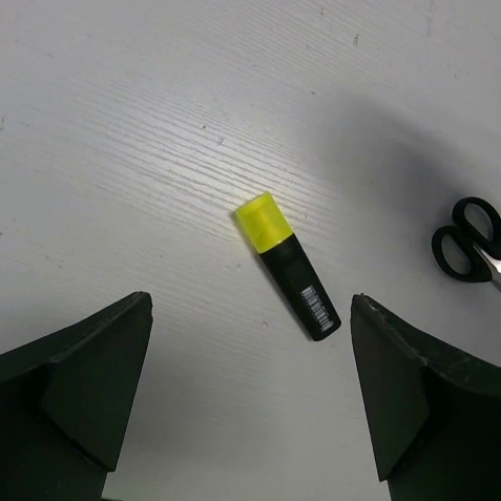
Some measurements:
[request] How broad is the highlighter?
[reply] 2.6 cm.
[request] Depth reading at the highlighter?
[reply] 26.4 cm.
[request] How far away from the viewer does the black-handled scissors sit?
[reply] 32.1 cm.
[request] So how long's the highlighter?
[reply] 10.4 cm.
